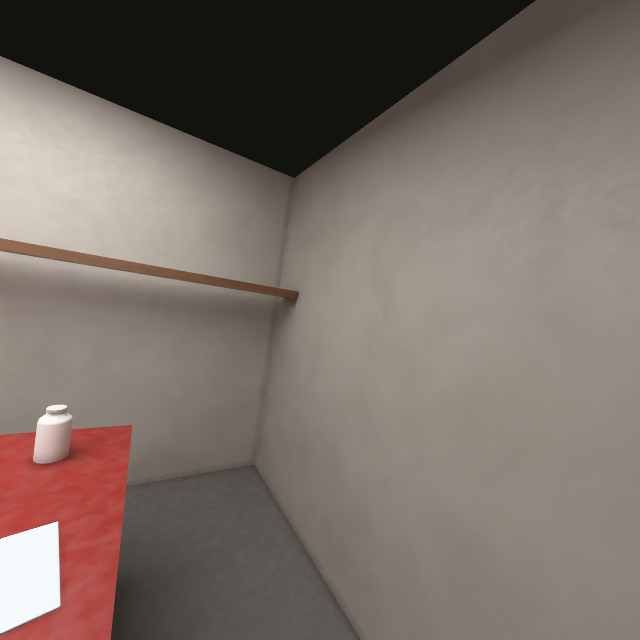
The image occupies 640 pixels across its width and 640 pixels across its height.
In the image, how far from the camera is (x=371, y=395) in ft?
4.362

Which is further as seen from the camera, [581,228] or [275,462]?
[275,462]

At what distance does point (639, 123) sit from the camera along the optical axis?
2.203 feet

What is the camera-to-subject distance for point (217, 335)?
217.0cm

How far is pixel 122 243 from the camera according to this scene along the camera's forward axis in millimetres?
1809

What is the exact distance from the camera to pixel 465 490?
0.921 meters

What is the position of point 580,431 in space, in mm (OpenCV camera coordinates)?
(644, 276, 702)

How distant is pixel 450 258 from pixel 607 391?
58.7cm

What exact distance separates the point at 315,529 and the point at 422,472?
90.3 centimetres

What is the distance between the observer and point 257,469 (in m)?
2.368

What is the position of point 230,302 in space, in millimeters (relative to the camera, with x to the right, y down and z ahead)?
(-693, -136, 2196)

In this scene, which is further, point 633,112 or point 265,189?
point 265,189

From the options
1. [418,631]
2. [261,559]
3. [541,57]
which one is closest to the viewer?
[541,57]

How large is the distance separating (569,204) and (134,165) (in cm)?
222.5

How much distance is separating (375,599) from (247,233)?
2.254m

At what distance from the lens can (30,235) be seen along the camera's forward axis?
1.589 meters

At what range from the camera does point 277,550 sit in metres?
1.613

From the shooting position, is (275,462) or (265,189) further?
(265,189)

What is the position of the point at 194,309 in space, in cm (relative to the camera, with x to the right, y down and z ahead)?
(-91.5, -7.7, 206.8)

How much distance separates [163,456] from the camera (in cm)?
205.8

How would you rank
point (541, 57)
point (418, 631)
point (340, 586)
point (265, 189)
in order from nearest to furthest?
1. point (541, 57)
2. point (418, 631)
3. point (340, 586)
4. point (265, 189)

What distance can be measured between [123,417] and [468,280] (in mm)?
2202

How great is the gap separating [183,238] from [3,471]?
1515 mm
